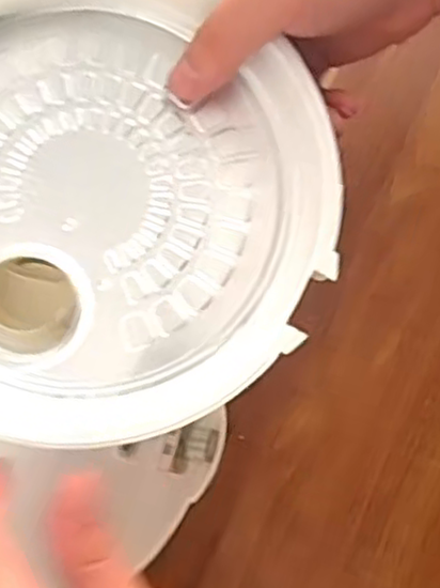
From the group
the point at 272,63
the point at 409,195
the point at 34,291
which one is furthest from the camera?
the point at 409,195

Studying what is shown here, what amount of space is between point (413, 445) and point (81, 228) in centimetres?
20.3

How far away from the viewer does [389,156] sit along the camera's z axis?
426mm

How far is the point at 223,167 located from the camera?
1.103ft

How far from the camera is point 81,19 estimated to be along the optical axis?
0.340 m

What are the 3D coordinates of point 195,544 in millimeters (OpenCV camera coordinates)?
(-12, 124, 375)

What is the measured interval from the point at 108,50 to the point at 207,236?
98 millimetres

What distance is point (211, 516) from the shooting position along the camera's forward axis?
1.242ft

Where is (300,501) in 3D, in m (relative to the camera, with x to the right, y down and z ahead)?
(0.041, 0.105, 0.383)

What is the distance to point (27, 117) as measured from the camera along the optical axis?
0.335 m

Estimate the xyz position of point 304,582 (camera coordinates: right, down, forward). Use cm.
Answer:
(4.2, 14.3, 37.4)

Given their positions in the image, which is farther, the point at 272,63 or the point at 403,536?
the point at 403,536

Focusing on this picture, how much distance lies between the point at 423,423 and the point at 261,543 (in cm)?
10.4

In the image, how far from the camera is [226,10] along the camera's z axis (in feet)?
1.008

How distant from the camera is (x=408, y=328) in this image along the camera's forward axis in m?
0.407

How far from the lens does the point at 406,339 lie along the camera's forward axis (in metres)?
0.406

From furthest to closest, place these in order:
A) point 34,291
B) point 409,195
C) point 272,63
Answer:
point 409,195, point 34,291, point 272,63

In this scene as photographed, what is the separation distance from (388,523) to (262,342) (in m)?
0.144

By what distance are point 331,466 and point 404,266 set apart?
0.115 meters

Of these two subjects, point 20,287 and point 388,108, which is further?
point 388,108

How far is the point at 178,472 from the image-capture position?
1.152ft

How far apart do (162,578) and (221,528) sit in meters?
0.037

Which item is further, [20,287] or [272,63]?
[20,287]
